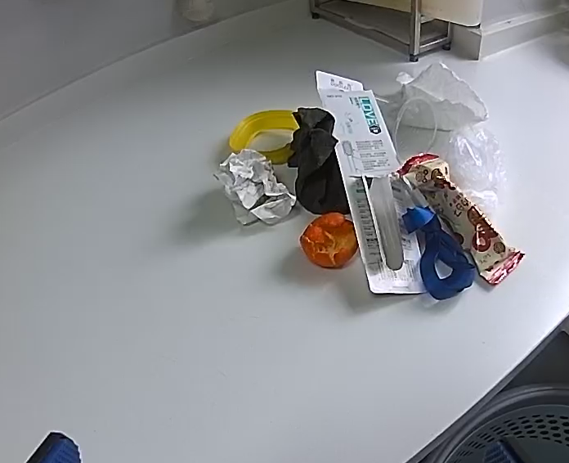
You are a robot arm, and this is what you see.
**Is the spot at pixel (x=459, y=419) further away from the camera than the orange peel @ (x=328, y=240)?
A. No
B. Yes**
A

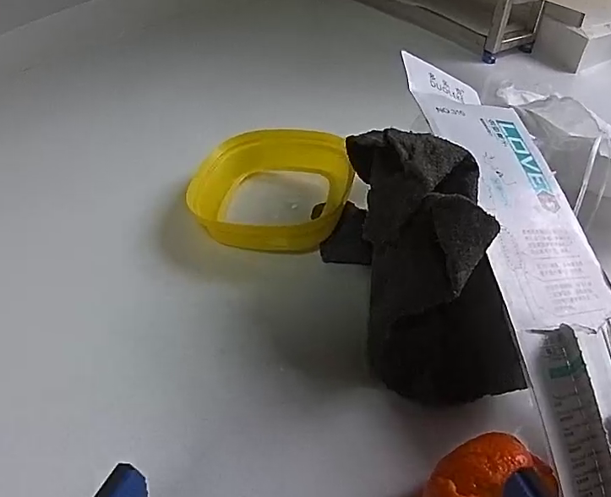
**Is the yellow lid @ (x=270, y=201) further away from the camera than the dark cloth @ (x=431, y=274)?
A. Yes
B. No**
A

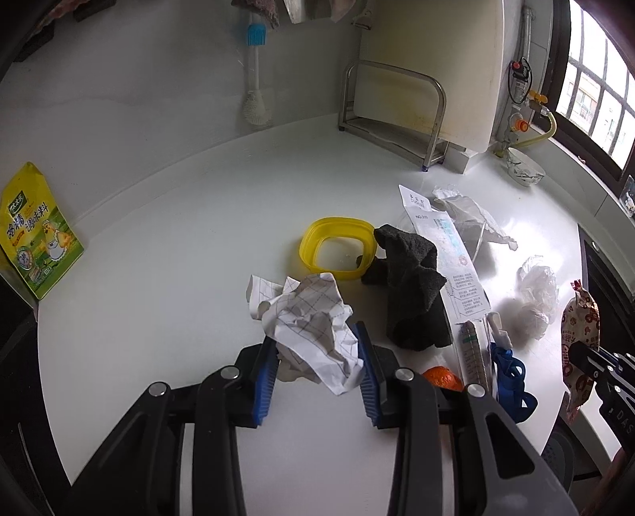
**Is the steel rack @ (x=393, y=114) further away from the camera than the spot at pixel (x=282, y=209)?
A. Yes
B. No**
A

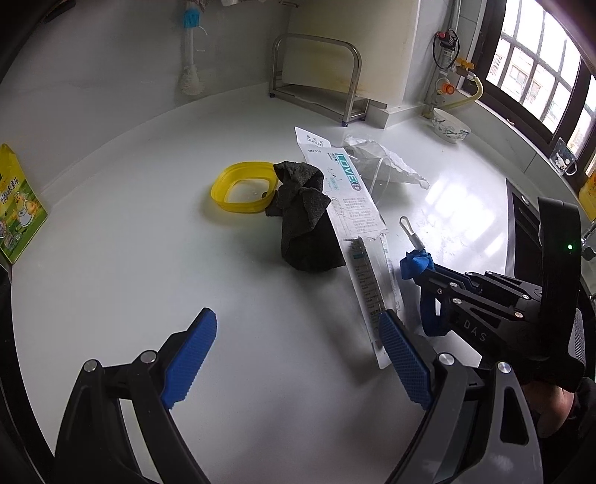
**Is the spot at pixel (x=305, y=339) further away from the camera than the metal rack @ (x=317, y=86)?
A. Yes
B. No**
B

